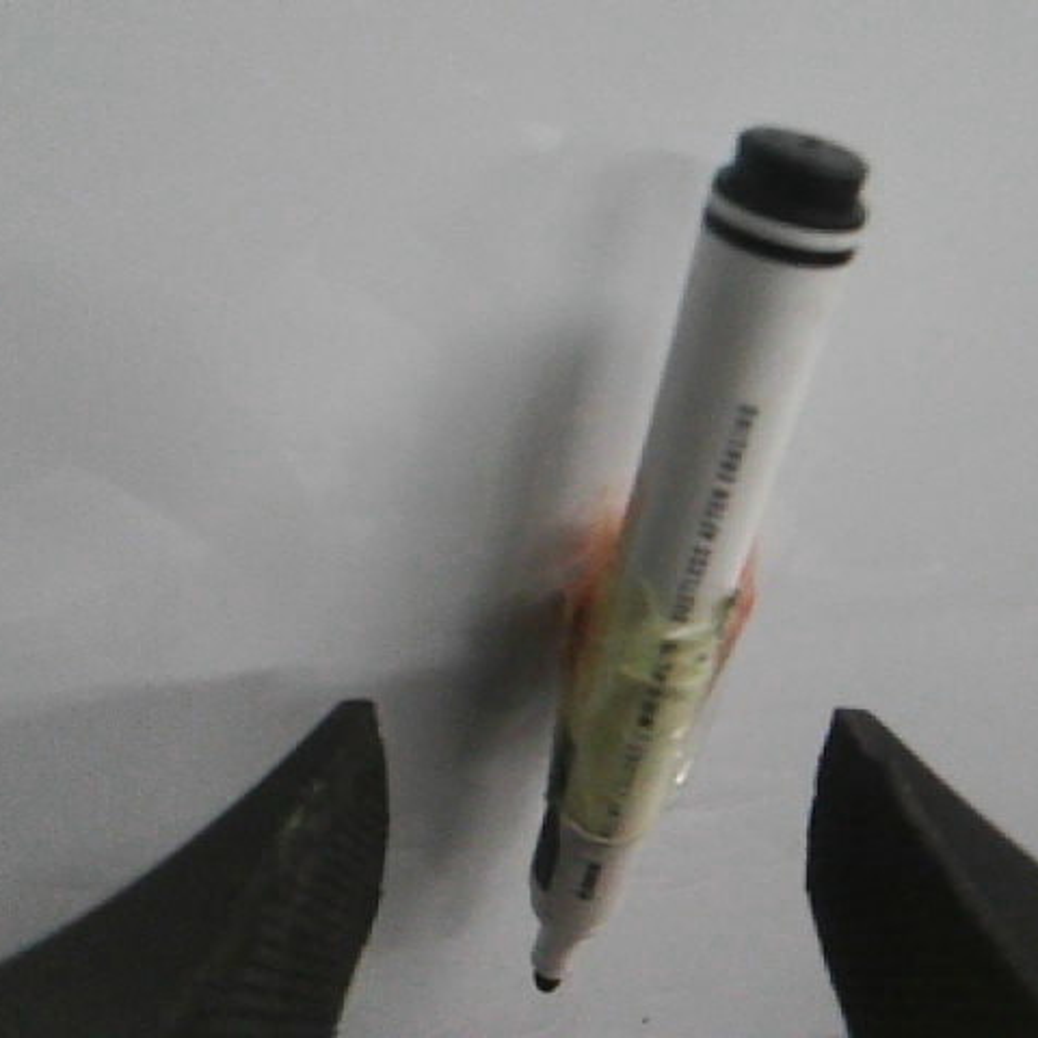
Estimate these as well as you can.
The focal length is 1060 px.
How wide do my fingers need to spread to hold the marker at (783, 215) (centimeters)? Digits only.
1.5
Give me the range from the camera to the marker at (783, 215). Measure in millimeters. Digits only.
103
